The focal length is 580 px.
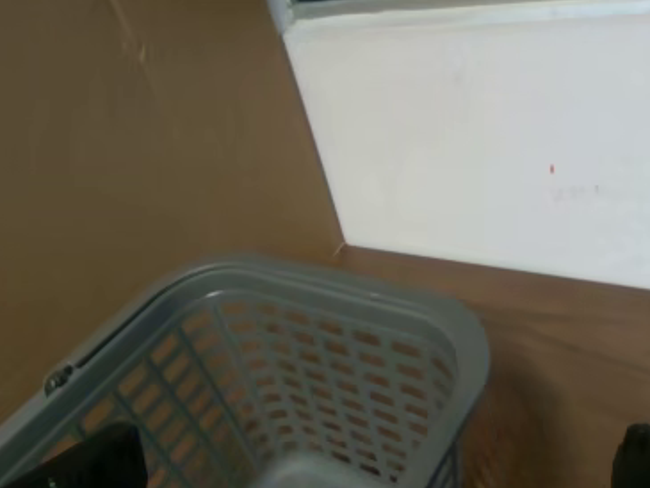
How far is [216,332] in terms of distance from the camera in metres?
0.527

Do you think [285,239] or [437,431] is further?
[285,239]

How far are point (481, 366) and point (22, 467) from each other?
327 mm

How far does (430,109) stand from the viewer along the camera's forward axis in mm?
723

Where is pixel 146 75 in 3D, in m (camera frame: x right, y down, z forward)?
(-0.183, -0.174, 0.618)

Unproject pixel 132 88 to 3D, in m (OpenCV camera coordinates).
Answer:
(-0.194, -0.158, 0.606)

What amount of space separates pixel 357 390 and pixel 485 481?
0.606 feet

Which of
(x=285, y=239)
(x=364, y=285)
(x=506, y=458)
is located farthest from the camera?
(x=285, y=239)

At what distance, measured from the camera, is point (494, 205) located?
757mm

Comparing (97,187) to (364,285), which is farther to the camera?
(97,187)

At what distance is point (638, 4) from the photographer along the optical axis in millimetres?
533

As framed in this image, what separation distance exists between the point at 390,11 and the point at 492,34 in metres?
0.128

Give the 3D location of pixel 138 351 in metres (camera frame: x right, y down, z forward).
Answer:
(-0.150, 0.087, 0.481)

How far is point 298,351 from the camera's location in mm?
512

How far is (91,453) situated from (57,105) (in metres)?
0.527

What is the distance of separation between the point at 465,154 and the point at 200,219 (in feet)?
1.117

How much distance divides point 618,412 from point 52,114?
2.069 ft

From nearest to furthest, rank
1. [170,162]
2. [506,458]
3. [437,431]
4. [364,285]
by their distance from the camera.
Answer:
1. [437,431]
2. [364,285]
3. [506,458]
4. [170,162]

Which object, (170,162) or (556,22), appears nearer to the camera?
(556,22)

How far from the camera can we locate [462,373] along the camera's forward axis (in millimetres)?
333

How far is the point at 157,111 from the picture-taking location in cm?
63.3

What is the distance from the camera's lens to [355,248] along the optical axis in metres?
0.944

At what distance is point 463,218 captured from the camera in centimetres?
79.7
